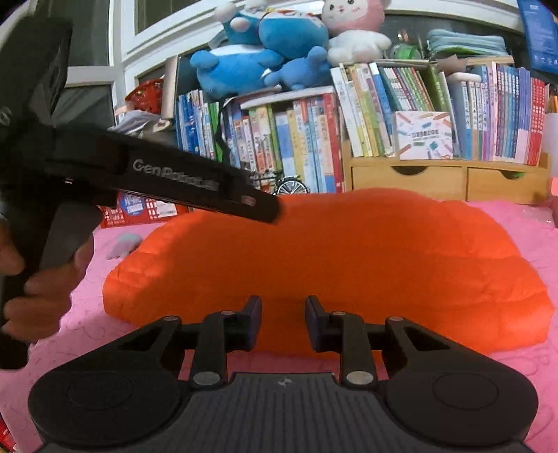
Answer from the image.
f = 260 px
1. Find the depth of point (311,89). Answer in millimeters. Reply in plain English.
The estimated depth of point (311,89) from the camera is 450 mm.
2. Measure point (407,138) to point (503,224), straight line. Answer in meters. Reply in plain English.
Point (407,138) and point (503,224) sit about 0.233 m from each other.
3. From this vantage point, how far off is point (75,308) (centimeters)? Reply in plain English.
Seen from the camera, point (75,308) lies at a depth of 26.8 cm.
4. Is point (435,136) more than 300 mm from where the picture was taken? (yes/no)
yes
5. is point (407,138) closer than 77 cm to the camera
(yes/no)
yes
